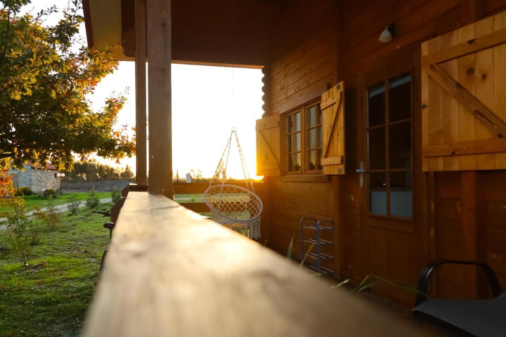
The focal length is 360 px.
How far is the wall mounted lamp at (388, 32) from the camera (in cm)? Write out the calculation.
Opposite edges: (395, 23), (380, 42)
Physical span: about 21.1 cm
Span in the image = sqrt((395 - 380)^2 + (42 - 23)^2) = 24 px
Depth = focal length * physical span / span in the image = 360 * 21.1 / 24 = 316.5 cm
